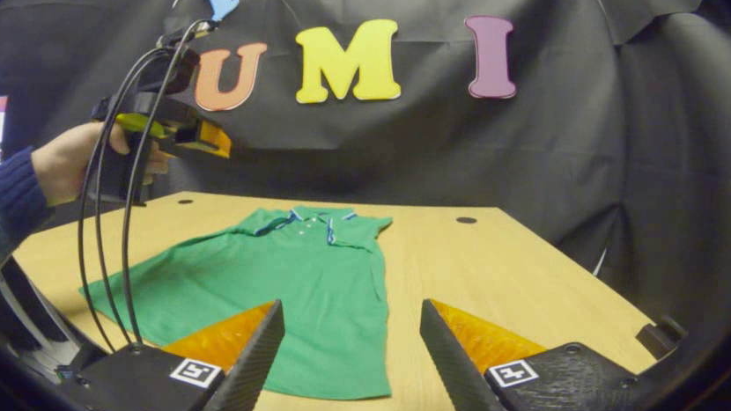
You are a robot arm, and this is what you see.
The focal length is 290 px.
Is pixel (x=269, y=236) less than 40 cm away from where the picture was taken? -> no
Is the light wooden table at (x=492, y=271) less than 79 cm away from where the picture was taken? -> yes
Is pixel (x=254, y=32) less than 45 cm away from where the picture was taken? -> no
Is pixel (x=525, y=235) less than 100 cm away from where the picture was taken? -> yes
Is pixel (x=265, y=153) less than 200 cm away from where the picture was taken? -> yes
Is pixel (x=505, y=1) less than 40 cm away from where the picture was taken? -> no
